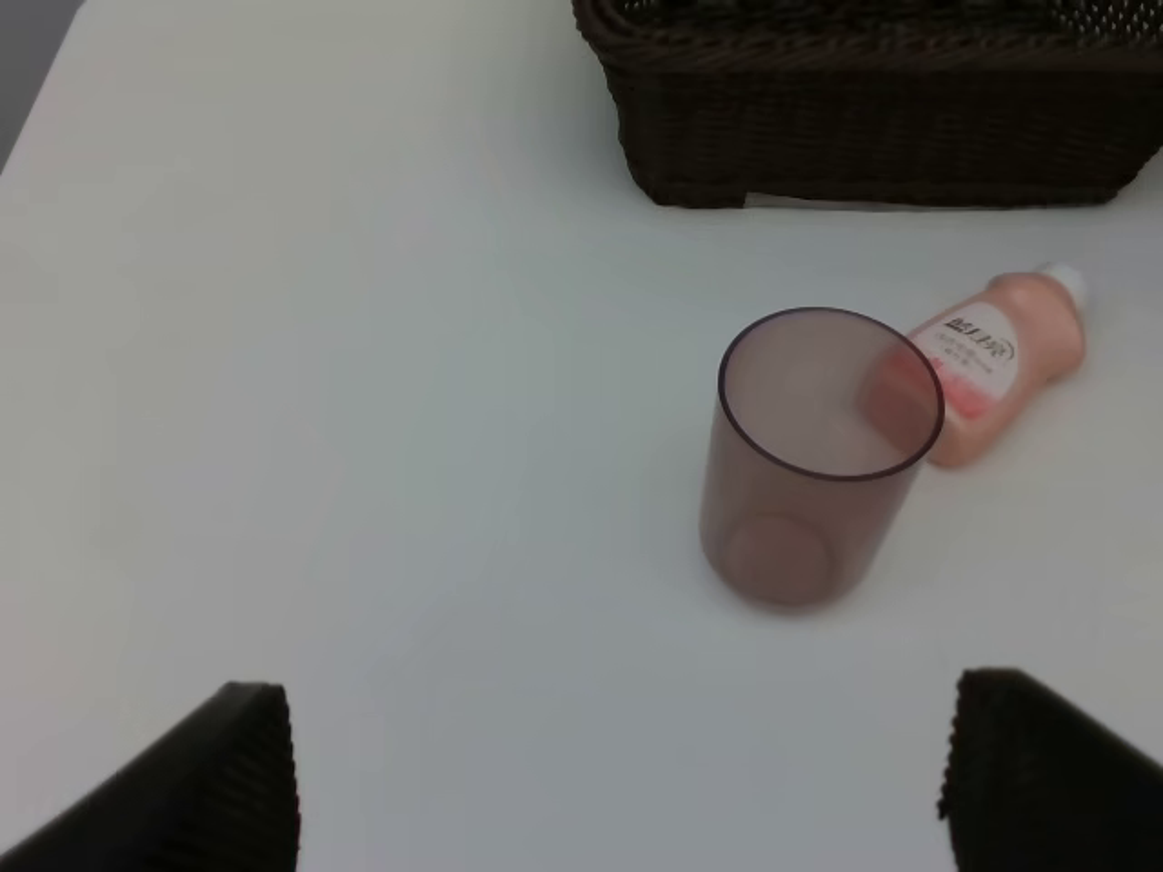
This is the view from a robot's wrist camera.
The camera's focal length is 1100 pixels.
the mauve cup breadth: 6.3 centimeters
the dark brown basket/the mauve cup closer to camera: the mauve cup
